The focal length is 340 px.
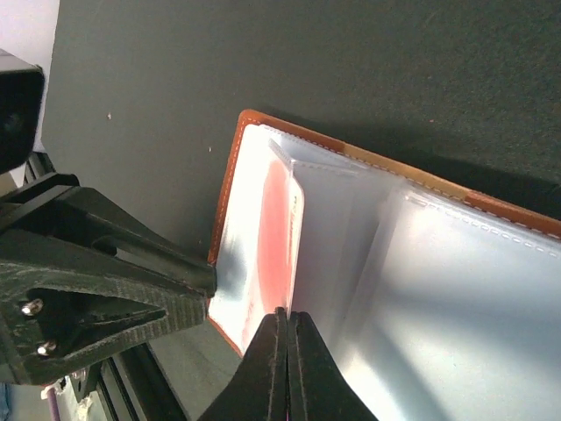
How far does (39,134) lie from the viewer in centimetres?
47.6

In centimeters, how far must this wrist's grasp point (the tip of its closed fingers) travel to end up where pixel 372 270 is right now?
3.2

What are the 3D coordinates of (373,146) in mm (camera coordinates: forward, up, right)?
(113, 21, 32)

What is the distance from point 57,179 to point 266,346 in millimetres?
160

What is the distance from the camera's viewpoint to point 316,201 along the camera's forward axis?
0.102 m

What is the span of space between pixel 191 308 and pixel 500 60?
129mm

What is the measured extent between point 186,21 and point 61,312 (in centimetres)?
17.0

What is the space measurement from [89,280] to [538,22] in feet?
0.507

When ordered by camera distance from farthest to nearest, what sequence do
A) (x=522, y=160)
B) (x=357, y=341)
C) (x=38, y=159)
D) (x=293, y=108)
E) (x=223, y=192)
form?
(x=38, y=159)
(x=223, y=192)
(x=293, y=108)
(x=357, y=341)
(x=522, y=160)

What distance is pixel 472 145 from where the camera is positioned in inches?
3.61

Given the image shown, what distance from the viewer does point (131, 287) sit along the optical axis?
12.8cm

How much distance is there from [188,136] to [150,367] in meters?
0.156

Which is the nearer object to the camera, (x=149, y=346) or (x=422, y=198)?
(x=422, y=198)

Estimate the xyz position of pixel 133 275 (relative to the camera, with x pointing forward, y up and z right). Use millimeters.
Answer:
(130, -24, -54)

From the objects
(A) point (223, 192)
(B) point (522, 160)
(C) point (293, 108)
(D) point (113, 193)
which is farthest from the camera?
(D) point (113, 193)

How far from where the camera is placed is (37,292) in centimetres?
12.8

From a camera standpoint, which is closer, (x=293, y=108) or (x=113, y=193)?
(x=293, y=108)

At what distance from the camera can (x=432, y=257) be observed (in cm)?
9.3

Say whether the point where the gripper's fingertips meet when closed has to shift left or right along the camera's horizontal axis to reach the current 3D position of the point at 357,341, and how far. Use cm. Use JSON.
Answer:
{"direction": "right", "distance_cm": 2.3}

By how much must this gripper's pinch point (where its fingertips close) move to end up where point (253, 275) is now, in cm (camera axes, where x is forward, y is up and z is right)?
(3.6, 0.9, -1.2)

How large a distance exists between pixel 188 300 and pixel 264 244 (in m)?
0.039

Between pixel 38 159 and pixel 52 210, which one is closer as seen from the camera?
pixel 52 210

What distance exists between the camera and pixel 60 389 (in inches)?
13.79

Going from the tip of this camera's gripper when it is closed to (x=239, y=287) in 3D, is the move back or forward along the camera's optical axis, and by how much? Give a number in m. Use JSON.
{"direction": "forward", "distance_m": 0.046}

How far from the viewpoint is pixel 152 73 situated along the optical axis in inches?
9.06

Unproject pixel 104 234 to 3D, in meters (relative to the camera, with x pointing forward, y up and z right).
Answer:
(0.153, -0.010, -0.077)

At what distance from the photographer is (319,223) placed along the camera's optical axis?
10.3 centimetres
